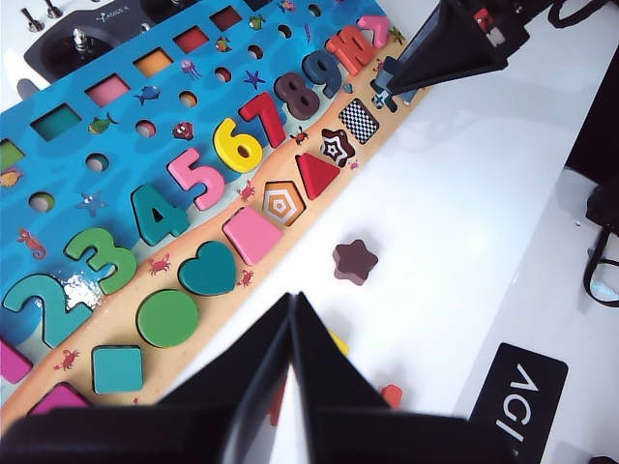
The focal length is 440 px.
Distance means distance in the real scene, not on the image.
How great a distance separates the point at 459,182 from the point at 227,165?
0.725 feet

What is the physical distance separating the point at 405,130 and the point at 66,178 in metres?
0.29

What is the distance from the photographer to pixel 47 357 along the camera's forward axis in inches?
9.80

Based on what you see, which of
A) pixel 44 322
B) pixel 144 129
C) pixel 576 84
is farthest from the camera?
pixel 576 84

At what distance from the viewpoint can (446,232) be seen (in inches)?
15.05

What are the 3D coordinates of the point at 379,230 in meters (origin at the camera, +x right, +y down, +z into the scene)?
(0.052, -0.002, 0.365)

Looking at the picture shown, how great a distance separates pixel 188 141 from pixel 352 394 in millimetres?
282

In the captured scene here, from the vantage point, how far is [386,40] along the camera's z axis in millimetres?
443

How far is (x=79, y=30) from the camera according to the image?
320 mm

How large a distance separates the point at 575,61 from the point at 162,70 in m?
0.53

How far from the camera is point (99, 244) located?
0.28 m

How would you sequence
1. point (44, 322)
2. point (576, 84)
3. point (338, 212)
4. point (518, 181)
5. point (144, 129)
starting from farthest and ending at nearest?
1. point (576, 84)
2. point (518, 181)
3. point (338, 212)
4. point (144, 129)
5. point (44, 322)

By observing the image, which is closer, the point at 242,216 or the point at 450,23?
the point at 450,23

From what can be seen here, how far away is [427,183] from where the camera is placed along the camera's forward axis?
40.4cm

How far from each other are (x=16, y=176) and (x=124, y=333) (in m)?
0.11

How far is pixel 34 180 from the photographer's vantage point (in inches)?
10.52

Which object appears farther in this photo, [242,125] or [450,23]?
[242,125]

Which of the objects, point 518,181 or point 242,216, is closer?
point 242,216

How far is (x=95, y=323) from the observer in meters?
0.26

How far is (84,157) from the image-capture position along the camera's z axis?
0.28 meters

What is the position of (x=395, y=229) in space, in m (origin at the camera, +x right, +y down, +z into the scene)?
(0.065, -0.003, 0.370)

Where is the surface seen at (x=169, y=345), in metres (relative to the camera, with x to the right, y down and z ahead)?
(-0.091, 0.069, 0.271)

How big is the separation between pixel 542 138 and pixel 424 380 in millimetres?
313
